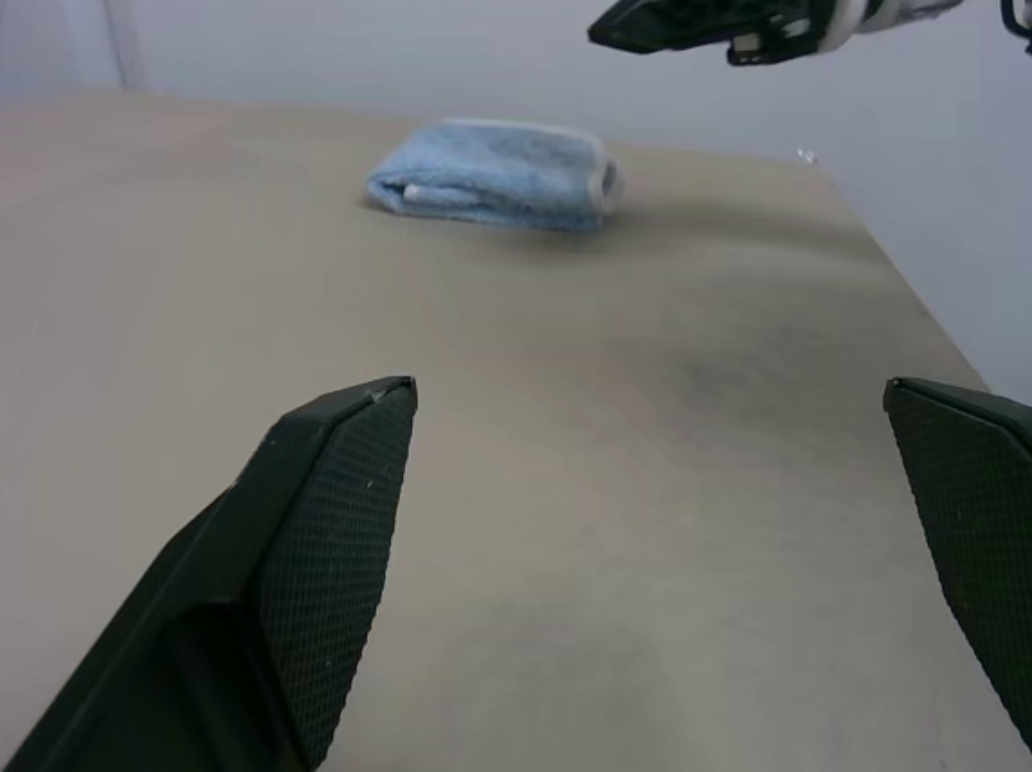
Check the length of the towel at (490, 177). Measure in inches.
6.2 in
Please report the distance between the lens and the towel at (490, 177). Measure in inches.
17.5 in
